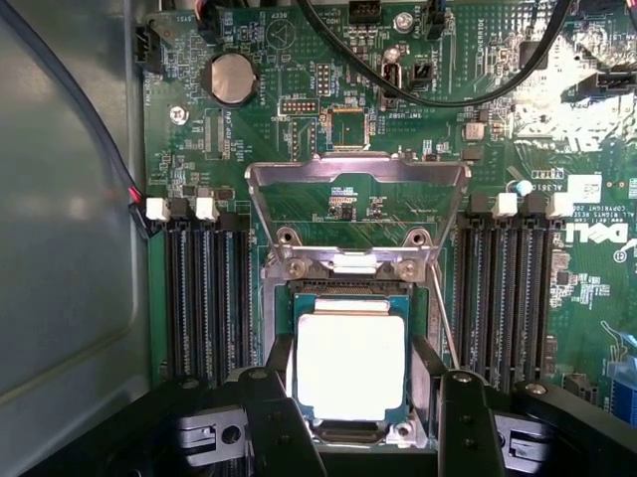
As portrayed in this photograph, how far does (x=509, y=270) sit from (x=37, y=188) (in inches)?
6.79

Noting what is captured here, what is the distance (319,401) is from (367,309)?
0.040 metres

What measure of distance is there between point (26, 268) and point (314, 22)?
4.78 inches

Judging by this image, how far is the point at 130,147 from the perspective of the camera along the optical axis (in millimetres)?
167

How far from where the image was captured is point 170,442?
0.301 feet

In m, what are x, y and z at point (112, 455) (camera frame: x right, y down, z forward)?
(-0.039, 0.041, 0.074)

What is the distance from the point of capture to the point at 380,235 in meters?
0.168

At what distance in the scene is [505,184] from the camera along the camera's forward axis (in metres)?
0.162

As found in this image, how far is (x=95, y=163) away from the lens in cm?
14.4

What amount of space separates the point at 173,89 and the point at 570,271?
0.187m

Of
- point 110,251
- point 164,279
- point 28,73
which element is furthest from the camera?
point 164,279

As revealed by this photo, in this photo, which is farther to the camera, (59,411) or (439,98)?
(439,98)

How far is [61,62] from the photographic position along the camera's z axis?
0.402ft

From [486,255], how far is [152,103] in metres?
0.158

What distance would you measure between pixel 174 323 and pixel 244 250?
0.047 metres

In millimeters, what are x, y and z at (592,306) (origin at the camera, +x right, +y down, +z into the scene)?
(116, 27, 164)

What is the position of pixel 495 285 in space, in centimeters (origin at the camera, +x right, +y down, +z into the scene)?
(7.4, 1.8, 16.3)

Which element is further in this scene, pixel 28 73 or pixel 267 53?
pixel 267 53

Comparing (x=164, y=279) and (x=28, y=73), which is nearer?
(x=28, y=73)

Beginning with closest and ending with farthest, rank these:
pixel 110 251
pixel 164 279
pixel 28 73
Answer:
pixel 28 73 → pixel 110 251 → pixel 164 279

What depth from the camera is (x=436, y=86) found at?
161mm

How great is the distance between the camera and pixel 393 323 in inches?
5.72

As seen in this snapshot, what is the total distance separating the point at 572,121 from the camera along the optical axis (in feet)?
0.519
